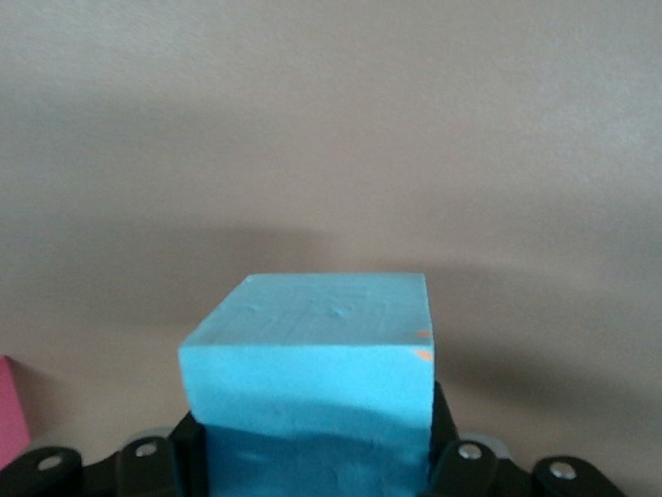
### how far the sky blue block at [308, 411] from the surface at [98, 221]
20.1 centimetres

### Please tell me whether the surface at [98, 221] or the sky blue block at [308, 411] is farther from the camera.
the surface at [98, 221]

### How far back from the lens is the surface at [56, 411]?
30.4 centimetres

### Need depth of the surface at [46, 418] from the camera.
30.6 centimetres

